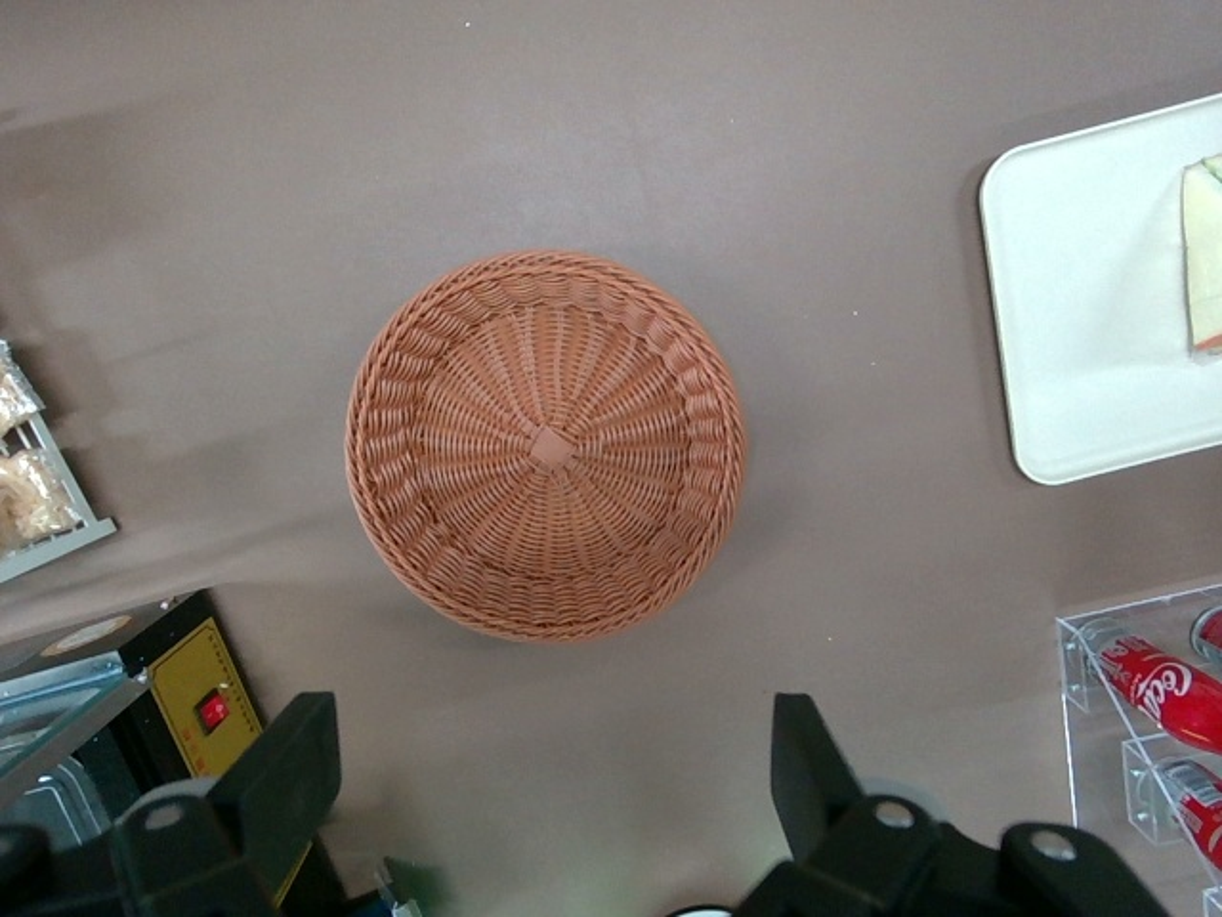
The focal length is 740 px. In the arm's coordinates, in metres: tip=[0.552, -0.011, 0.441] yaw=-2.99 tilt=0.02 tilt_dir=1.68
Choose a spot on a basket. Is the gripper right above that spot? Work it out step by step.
Basket: at (547, 444)
Spot straight below the gripper: (598, 432)
Gap right in the picture: about -0.040 m
Gap up in the picture: about -0.009 m
Picture right, in the arm's axes = (cos(yaw), sin(yaw)) = (cos(-2.99), sin(-2.99)) = (-0.989, -0.151)
Picture up, in the arm's axes = (-sin(yaw), cos(yaw)) = (0.151, -0.989)
Move = gap right * picture right + gap up * picture up = -0.040 * (-0.989, -0.151) + (-0.009) * (0.151, -0.989) = (0.038, 0.015) m
New position = tip + move = (0.552, -0.011) + (0.038, 0.015) = (0.590, 0.004) m
Distance to move = sqrt(0.038^2 + 0.015^2) = 0.041 m
Lined up (within 0.02 m)? 0.041 >= 0.02, so no
